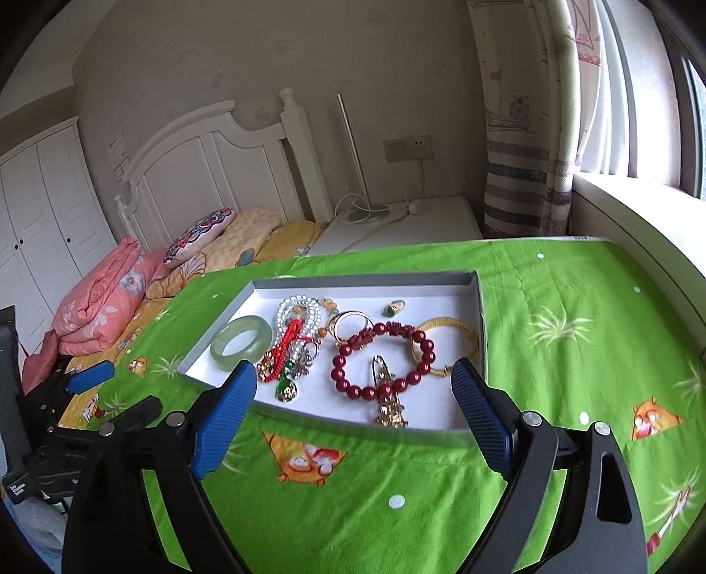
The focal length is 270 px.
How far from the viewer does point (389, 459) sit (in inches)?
6.31

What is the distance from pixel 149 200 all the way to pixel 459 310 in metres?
1.760

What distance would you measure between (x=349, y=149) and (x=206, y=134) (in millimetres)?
669

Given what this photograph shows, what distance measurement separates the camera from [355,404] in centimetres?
20.4

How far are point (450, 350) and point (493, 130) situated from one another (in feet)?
2.095

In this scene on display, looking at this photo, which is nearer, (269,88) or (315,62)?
(315,62)

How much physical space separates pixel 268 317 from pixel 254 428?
156 millimetres

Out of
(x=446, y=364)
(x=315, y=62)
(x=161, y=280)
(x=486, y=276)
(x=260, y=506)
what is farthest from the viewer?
(x=161, y=280)

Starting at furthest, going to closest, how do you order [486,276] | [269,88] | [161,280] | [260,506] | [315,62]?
[161,280] → [269,88] → [315,62] → [486,276] → [260,506]

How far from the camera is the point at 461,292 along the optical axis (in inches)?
10.58

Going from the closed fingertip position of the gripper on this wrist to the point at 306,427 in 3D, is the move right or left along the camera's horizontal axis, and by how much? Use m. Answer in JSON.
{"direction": "left", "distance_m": 0.041}

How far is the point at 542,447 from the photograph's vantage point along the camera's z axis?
0.173 ft

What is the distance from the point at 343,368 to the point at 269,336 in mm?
96

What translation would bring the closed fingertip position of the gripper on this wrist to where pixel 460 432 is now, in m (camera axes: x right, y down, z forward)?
(0.061, 0.046, 0.007)

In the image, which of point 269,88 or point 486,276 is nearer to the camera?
point 486,276

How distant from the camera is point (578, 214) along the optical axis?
0.391 meters

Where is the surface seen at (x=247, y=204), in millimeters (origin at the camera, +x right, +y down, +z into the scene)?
(-489, -399, 1123)

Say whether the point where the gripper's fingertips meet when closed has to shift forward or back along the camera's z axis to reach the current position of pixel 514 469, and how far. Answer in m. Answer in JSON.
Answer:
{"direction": "back", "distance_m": 0.076}

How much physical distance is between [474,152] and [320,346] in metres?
0.922

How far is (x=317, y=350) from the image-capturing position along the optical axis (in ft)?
0.824

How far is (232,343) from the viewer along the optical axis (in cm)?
30.3

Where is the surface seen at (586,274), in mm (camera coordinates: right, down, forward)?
(283, -22, 242)

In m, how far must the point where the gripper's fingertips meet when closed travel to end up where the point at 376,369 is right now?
0.102

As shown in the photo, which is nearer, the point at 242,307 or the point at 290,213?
the point at 242,307

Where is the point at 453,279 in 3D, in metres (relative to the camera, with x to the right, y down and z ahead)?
(0.101, -0.013, 0.268)

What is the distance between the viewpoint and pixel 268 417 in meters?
0.210

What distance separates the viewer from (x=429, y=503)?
127 millimetres
